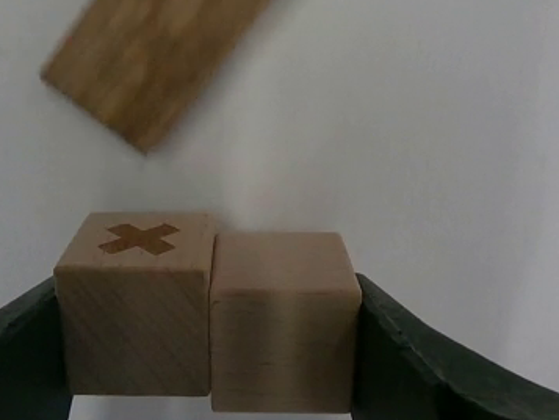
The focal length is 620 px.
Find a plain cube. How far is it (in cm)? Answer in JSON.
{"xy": [287, 293], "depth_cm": 12.1}
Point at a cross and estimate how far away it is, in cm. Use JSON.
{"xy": [151, 242], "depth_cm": 13.1}
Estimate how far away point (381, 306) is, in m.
0.117
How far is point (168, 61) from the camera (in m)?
0.134
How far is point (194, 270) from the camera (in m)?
0.120
